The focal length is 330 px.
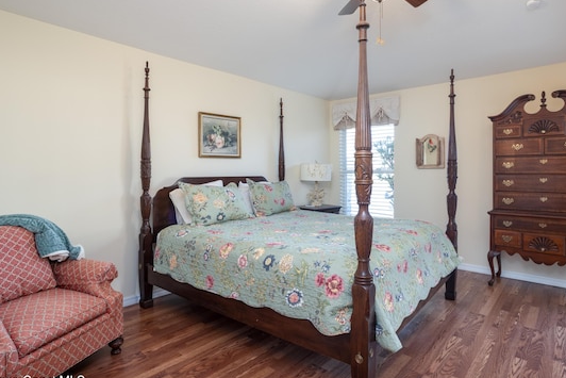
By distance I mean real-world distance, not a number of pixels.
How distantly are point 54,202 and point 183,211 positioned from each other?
1.02 meters

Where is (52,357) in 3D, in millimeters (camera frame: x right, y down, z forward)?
(-1234, 897, 1829)

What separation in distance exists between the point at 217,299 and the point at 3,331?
1218 millimetres

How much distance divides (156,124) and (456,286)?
356 cm

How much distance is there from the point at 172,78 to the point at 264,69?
1060 mm

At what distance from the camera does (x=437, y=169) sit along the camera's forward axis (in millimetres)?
4358

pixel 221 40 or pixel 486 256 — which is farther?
pixel 486 256

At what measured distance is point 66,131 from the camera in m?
2.75

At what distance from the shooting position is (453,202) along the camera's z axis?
3.32 metres

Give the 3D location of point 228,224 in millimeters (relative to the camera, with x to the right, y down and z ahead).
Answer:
(-501, 316, 3073)

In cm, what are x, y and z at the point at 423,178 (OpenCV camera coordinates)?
(188, -15, 448)

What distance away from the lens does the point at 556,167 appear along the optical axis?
3.30 metres

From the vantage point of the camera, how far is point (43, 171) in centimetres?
263

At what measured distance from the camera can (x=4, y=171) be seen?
8.08ft

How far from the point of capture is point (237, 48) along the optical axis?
3295 millimetres

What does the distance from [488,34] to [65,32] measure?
12.1ft

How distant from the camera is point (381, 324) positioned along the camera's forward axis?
1796mm

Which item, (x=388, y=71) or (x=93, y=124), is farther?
(x=388, y=71)

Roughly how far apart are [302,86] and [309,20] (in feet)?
5.79

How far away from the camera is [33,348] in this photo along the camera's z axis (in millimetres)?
1728

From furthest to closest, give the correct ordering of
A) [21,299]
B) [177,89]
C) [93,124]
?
[177,89] → [93,124] → [21,299]

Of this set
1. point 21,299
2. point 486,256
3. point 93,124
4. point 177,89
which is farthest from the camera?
point 486,256

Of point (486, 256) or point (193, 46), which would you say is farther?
point (486, 256)
